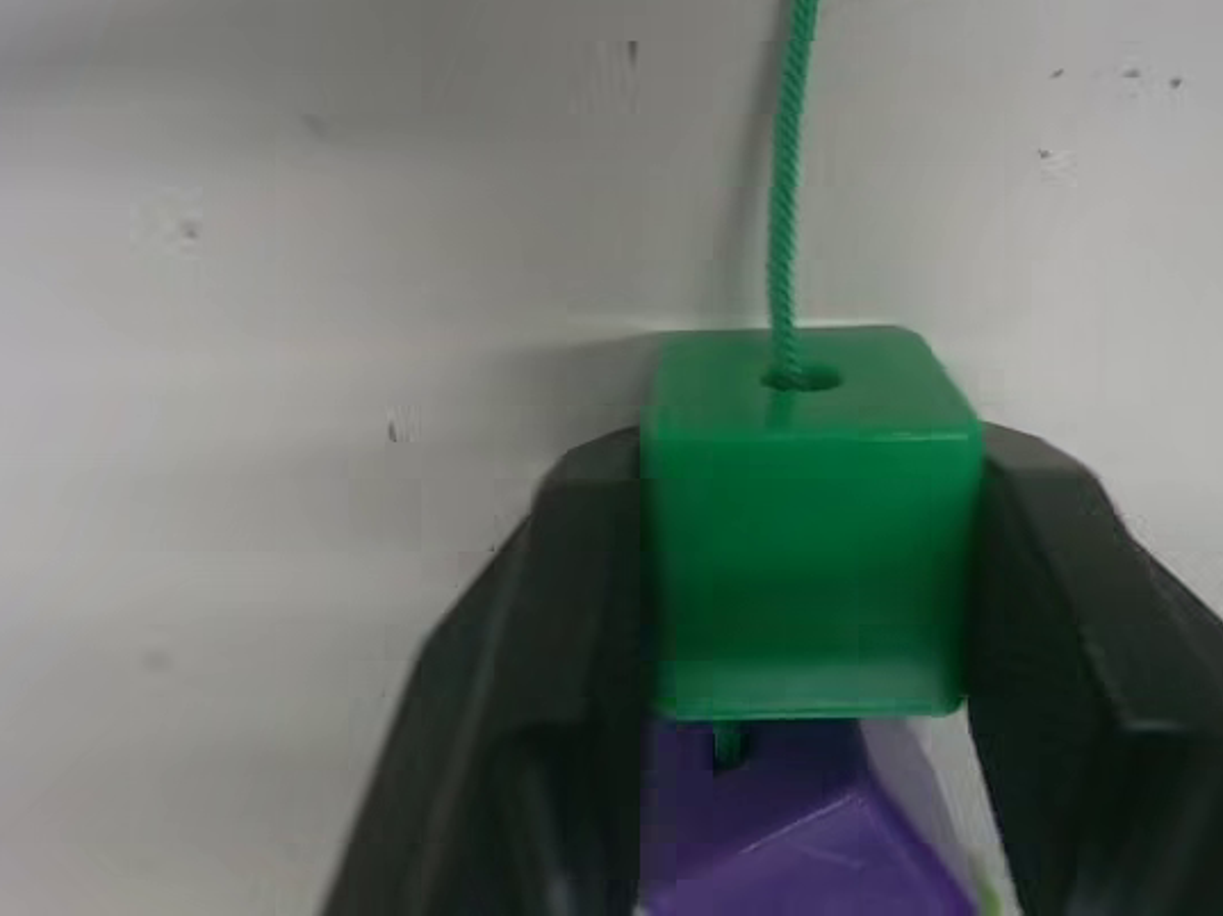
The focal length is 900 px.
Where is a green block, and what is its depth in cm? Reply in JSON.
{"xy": [811, 511], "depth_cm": 7.6}
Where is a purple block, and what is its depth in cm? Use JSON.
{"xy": [827, 825], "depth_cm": 8.6}
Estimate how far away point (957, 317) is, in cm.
10.0
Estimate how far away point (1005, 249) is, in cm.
9.8
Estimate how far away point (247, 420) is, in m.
0.108
